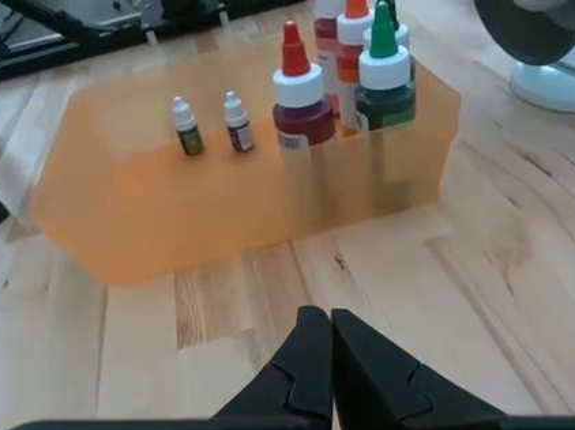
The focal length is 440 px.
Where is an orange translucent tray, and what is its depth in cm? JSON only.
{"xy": [150, 210], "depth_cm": 24.2}
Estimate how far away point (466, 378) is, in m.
0.20
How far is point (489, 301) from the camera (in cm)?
23.0
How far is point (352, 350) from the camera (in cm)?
8.1
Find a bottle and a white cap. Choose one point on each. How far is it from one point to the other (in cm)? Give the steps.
Bottle: at (304, 117), depth ≈ 23.8 cm
White cap: at (386, 72), depth ≈ 23.3 cm
Gap across the image ≈ 4.9 cm
Depth gap = 23.8 - 23.3 = 0.5 cm
Straight-line distance = √(gap across the image² + depth gap²) = √(4.9² + 0.5²) = 4.9 cm
